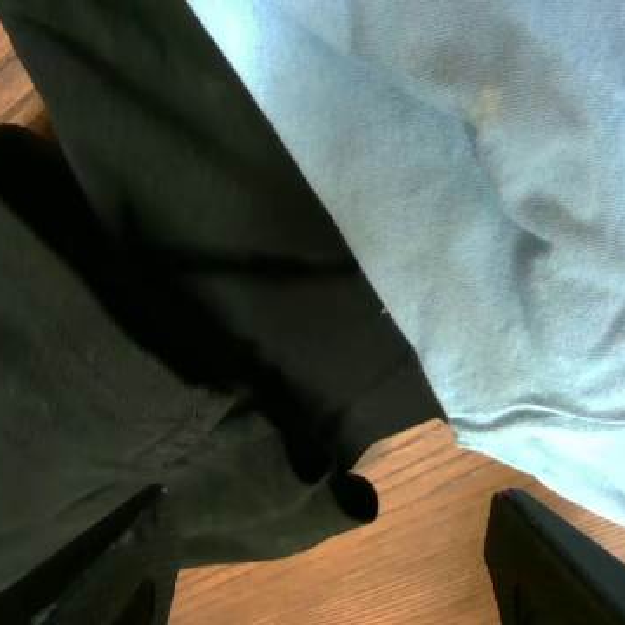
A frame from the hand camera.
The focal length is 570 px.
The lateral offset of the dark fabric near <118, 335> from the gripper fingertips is 0.05 meters left.
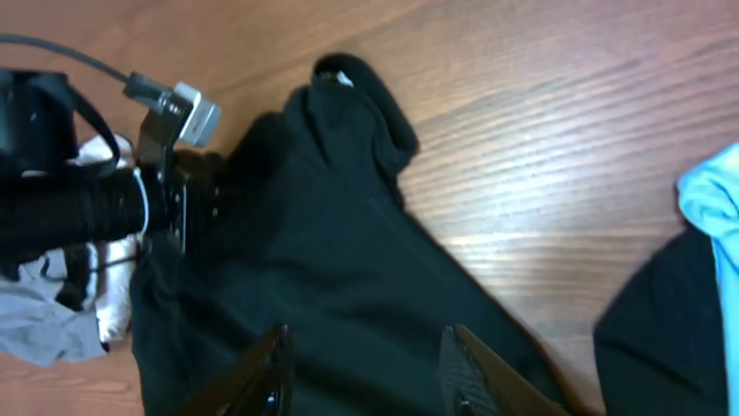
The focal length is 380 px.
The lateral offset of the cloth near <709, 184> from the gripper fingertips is 0.23 meters right.
